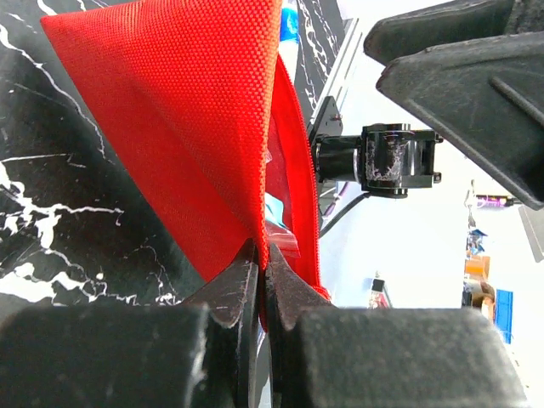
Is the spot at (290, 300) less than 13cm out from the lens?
Yes.
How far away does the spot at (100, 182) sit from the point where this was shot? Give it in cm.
I'd say 20.5cm.
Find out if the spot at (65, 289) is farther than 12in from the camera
No.
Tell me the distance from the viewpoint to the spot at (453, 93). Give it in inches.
That's 4.5in.
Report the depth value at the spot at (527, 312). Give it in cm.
Roughly 194.7cm.
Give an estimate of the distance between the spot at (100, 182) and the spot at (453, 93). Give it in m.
Somewhere around 0.191m.
